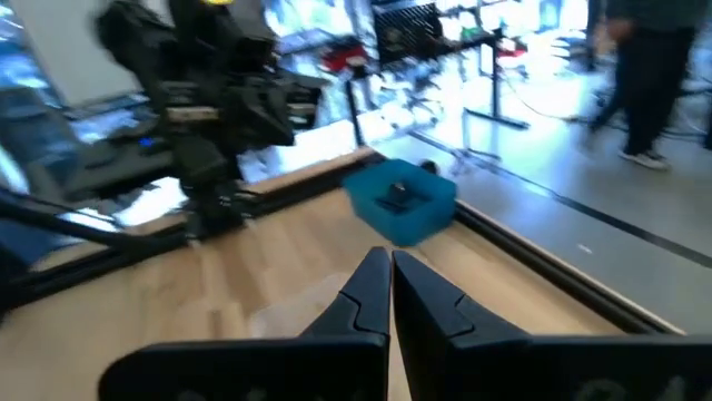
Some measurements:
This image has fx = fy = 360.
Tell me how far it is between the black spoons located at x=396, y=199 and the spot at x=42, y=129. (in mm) 2136
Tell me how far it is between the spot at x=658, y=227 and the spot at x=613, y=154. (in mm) 866
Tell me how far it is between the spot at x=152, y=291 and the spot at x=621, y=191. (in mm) 2367
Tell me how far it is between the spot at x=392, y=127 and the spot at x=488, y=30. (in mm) 1300
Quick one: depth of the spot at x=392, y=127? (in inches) 145.9
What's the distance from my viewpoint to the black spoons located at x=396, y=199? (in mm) 690
